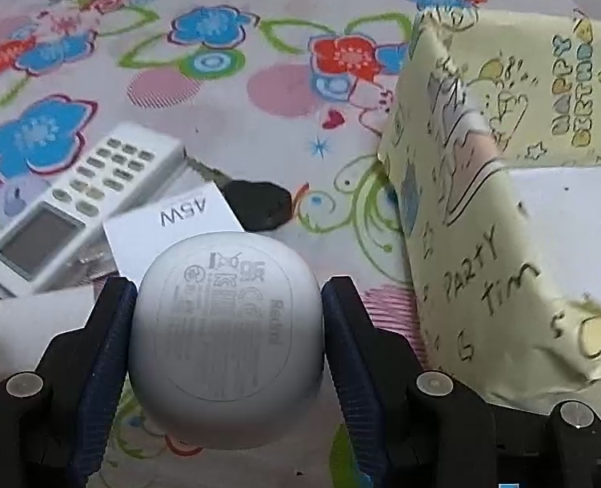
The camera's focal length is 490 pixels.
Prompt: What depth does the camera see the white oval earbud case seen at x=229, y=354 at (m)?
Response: 0.102 metres.

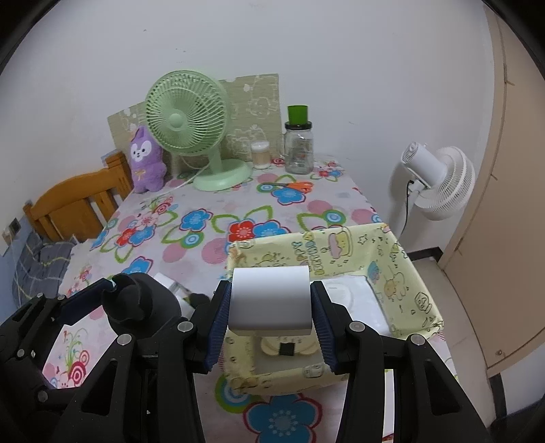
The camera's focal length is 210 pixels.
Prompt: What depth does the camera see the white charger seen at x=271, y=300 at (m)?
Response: 0.109 metres.

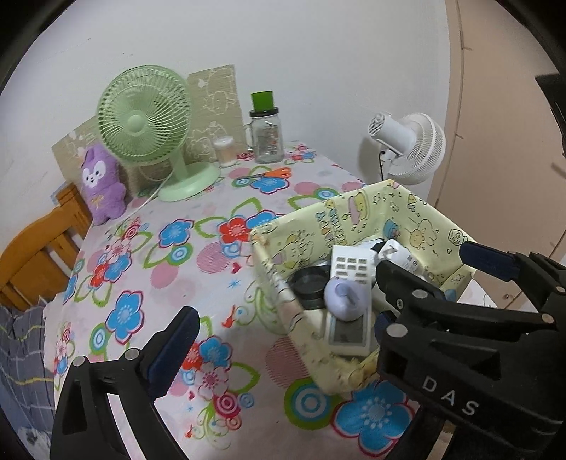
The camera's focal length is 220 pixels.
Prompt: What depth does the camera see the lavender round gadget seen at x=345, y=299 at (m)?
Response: 0.189 metres.

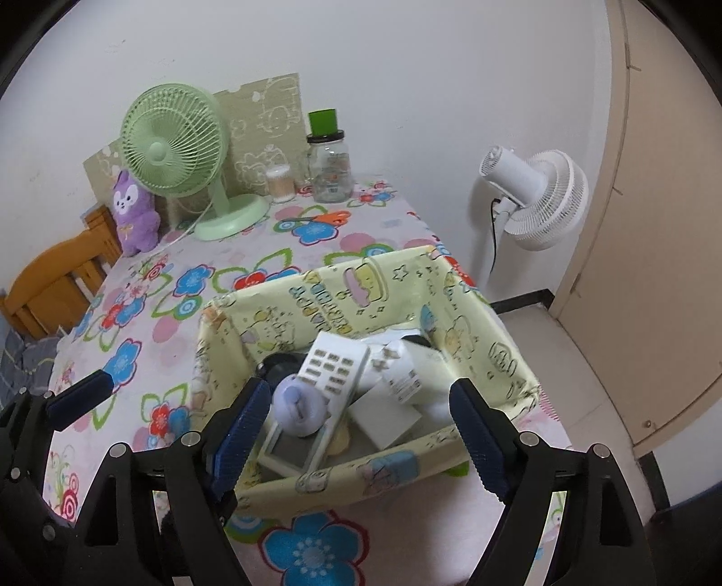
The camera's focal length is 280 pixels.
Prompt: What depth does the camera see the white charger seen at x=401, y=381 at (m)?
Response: 0.189 metres.

